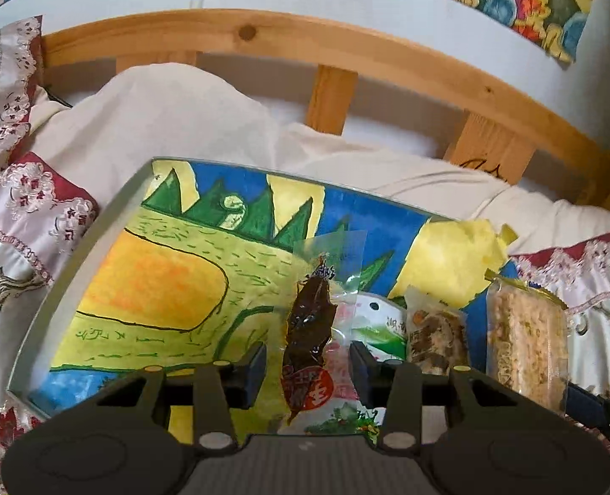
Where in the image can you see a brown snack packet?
[434, 336]

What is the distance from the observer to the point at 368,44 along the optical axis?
285 mm

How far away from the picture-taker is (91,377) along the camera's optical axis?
0.166 meters

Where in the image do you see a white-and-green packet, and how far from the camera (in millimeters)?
(379, 323), 209 millimeters

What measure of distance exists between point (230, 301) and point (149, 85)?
243 mm

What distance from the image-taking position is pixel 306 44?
0.953 ft

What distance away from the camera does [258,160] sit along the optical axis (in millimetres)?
289

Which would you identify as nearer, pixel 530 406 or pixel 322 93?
pixel 530 406

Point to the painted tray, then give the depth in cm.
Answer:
(107, 285), 21.5 cm

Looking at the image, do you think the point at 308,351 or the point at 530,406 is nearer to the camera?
the point at 530,406

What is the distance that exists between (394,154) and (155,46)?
31.9 cm

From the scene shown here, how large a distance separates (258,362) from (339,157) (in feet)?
0.828

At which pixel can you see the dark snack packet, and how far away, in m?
(310, 331), 0.160 m

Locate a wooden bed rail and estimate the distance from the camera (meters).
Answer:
(263, 36), 0.287 meters

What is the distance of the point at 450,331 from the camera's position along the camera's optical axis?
188 millimetres

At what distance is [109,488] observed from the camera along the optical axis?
0.036 m

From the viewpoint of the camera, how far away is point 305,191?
0.280 meters

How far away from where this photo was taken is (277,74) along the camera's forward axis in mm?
325

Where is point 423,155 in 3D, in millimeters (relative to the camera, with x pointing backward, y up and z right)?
(-393, 128, 160)

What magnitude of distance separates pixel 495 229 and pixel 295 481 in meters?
0.283

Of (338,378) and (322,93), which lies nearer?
(338,378)

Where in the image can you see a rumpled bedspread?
(18, 217)

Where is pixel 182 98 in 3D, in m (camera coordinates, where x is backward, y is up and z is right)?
(-0.278, 0.155, -0.125)
